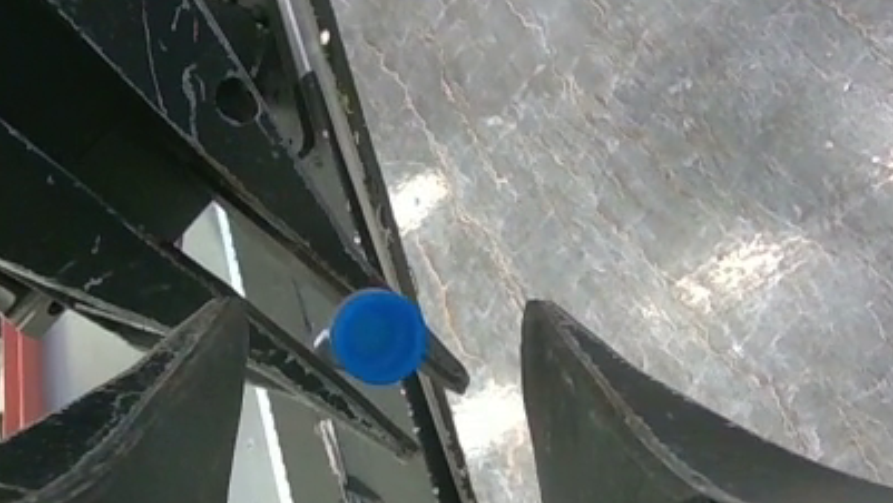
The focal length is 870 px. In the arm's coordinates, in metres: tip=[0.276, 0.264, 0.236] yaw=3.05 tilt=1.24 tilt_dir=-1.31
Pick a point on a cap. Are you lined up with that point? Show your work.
Cap: at (379, 334)
Where the gripper would land, going straight down: (854, 355)
Gap right in the picture ≈ 0.021 m, after correcting for the viewing angle (in raw pixels, the point is left of the landing spot)
Gap up in the picture ≈ -0.004 m
Picture right, in the arm's axes = (cos(yaw), sin(yaw)) = (cos(3.05), sin(3.05)) = (-0.996, 0.091)
Picture up, in the arm's axes = (-sin(yaw), cos(yaw)) = (-0.091, -0.996)
Move = gap right * picture right + gap up * picture up = 0.021 * (-0.996, 0.091) + (-0.004) * (-0.091, -0.996) = (-0.021, 0.006) m
Target = tip + move = (0.276, 0.264) + (-0.021, 0.006) = (0.255, 0.270) m
Length of the move = sqrt((-0.021)^2 + 0.006^2) = 0.022 m
Lined up (within 0.02 m)? 0.022 >= 0.02, so no
